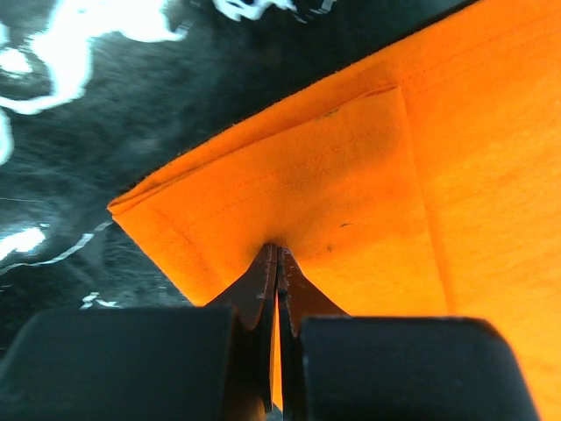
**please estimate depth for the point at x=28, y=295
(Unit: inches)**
Somewhere near 5.8 inches.

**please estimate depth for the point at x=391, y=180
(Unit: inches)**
Somewhere near 5.4 inches.

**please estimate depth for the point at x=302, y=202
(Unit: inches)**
Somewhere near 5.4 inches.

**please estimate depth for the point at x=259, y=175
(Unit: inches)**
Somewhere near 5.1 inches.

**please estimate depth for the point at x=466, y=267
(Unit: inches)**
Somewhere near 6.4 inches.

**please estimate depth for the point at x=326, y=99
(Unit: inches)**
Somewhere near 4.8 inches.

